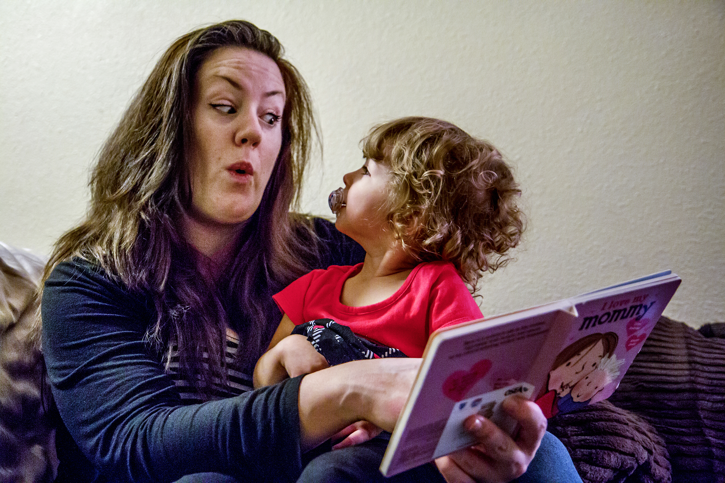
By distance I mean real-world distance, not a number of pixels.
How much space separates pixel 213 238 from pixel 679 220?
1.11 metres

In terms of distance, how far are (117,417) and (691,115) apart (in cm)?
141

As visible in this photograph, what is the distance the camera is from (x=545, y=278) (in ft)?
4.35

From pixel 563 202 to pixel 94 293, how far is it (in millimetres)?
1052

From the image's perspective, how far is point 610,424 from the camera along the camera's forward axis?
102cm

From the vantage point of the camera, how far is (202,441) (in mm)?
751

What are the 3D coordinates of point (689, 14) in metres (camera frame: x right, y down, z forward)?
(0.81, -0.56, 1.34)

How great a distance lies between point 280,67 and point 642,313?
796 millimetres

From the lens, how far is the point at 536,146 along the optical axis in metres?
1.33

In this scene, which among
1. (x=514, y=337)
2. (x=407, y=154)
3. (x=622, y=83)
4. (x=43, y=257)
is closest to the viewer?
(x=514, y=337)

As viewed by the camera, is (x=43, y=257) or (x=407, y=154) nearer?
(x=407, y=154)

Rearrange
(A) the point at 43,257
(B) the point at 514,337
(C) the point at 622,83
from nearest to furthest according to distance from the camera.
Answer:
(B) the point at 514,337 < (A) the point at 43,257 < (C) the point at 622,83

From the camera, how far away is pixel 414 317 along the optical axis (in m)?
0.87

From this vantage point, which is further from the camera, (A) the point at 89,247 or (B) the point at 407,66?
(B) the point at 407,66

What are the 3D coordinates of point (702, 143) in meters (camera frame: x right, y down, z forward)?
(0.84, -0.24, 1.33)

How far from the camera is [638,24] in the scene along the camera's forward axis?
133 cm

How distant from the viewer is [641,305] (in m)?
0.74

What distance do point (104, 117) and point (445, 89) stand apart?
77 cm

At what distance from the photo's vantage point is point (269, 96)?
1038 millimetres

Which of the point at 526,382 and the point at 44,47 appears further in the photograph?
the point at 44,47

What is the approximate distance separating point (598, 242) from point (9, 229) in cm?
134

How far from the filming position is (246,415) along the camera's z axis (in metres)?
0.75

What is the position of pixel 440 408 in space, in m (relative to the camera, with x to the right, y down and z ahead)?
(0.09, 0.19, 0.61)
